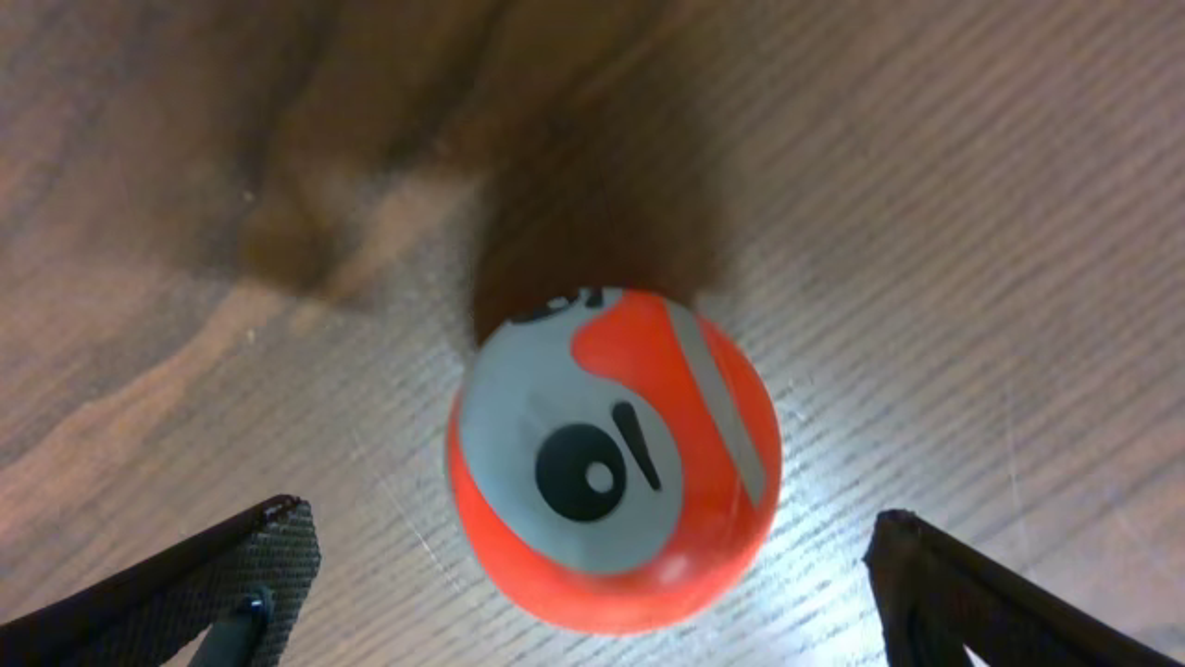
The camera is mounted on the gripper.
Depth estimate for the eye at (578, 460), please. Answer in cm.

8.3 centimetres

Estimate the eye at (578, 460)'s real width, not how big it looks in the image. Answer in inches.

0.5 inches

